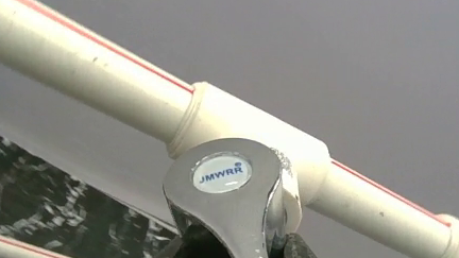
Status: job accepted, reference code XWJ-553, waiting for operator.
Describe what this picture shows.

A shiny silver tool or fitting with a JMWRR label is in front of a cream-white pipe that slants across the view and has a thicker connector in its middle, with a plain grey surface behind and a dark, patchy area at the lower left.

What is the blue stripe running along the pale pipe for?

The stripe along the pale pipe is red, not blue, and the photo doesn't show what it is for.

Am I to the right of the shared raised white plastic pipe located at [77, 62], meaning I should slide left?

yes

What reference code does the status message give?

The reference code is XWJ-553.

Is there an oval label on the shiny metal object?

Yes, the shiny metal object has an oval label on it.

